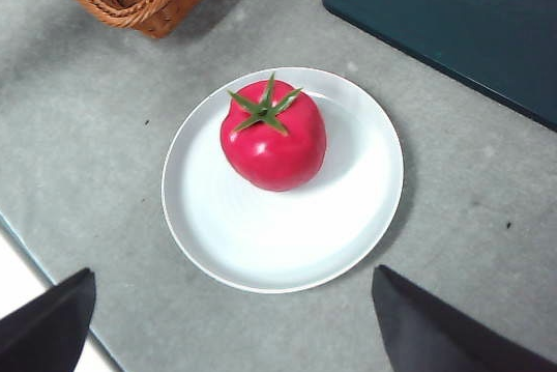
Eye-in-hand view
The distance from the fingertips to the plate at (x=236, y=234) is 23.9 centimeters.
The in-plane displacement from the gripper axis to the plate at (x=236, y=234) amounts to 0.2 centimeters to the right and 10.5 centimeters down.
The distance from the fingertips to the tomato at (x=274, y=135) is 20.0 centimeters.
